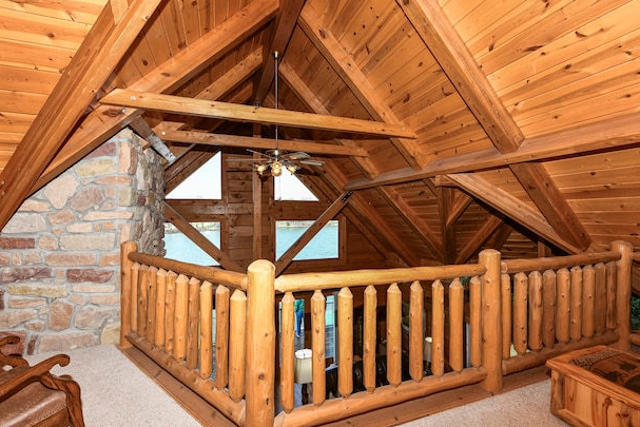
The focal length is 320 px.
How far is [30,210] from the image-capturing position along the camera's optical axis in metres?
2.82

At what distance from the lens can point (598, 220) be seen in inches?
124

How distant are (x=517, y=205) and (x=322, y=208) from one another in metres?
4.14

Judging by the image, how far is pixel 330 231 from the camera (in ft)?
25.0

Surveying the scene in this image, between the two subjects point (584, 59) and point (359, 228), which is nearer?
point (584, 59)

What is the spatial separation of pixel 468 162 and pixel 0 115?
384 cm

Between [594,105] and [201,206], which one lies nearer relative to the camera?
[594,105]

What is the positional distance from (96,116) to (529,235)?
5813 millimetres

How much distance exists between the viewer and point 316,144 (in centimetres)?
480

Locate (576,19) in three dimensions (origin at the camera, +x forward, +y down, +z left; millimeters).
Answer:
(1925, -1147, -1515)

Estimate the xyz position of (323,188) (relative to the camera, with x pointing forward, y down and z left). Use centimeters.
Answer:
(699, -55, -7)

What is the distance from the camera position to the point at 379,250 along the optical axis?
7789mm

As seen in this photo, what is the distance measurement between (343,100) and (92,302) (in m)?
3.61

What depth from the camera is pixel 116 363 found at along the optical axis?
2.65m

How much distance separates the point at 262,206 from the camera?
6650 millimetres

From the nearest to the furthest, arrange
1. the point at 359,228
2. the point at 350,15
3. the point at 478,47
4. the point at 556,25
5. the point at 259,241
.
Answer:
the point at 556,25
the point at 478,47
the point at 350,15
the point at 259,241
the point at 359,228

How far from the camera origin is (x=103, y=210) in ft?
9.86

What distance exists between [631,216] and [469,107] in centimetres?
175

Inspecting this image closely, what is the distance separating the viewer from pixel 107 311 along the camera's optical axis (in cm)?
301

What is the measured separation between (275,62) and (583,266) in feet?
12.5

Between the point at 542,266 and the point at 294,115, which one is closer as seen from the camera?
the point at 542,266

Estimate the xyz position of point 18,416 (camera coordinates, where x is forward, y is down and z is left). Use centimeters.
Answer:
(136, 86, 128)

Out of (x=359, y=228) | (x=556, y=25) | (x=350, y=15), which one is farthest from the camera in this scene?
(x=359, y=228)
